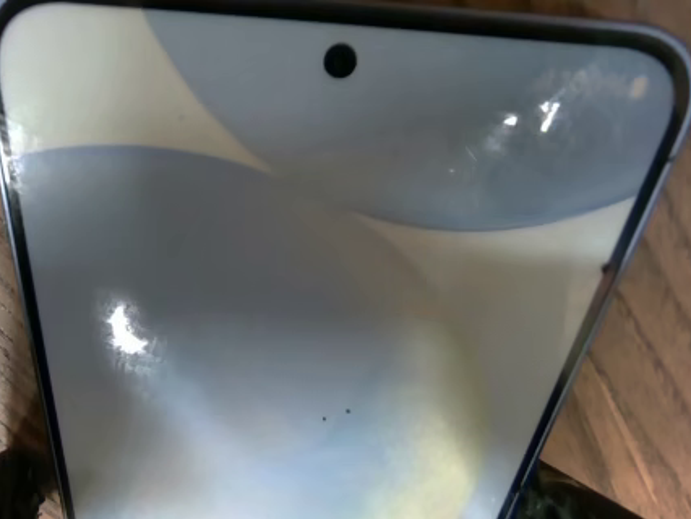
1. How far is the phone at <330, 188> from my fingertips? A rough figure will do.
6 centimeters
